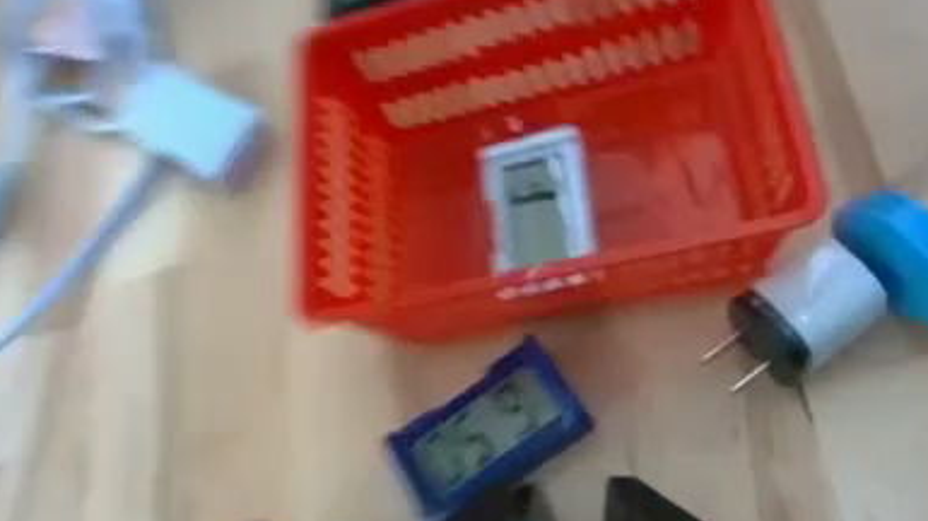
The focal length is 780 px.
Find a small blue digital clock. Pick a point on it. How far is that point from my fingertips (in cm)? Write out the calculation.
Where the fingertips would meet: pixel (564, 508), depth ~ 11.0 cm
Small blue digital clock: pixel (480, 440), depth ~ 25.2 cm
Ahead = object depth - fingertip depth = 25.2 - 11.0 = 14.2 cm
Right of the fingertips ~ -1.4 cm
Down from the fingertips ~ 0.3 cm
Straight-line distance = sqrt(ahead**2 + right**2 + down**2) = sqrt(14.2**2 + (-1.4)**2 + 0.3**2) = 14.3 cm
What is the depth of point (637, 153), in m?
0.28
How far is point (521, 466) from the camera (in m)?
0.25
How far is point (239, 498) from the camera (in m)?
0.28
